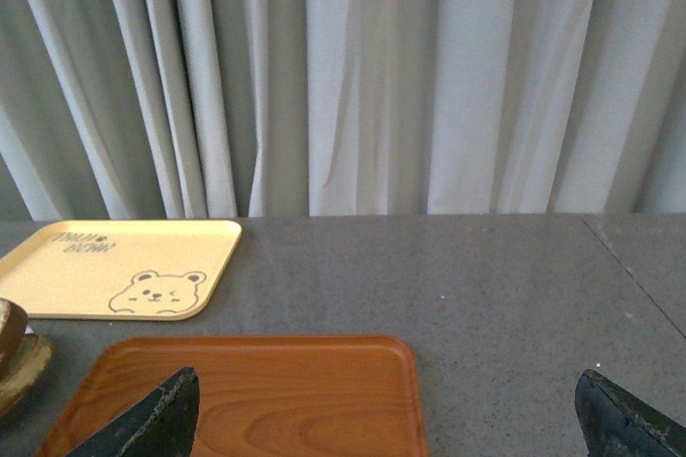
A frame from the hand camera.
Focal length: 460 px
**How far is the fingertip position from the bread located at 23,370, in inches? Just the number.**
15.2

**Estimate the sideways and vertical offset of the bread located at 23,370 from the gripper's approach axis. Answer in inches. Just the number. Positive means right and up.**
-10.8, -7.1

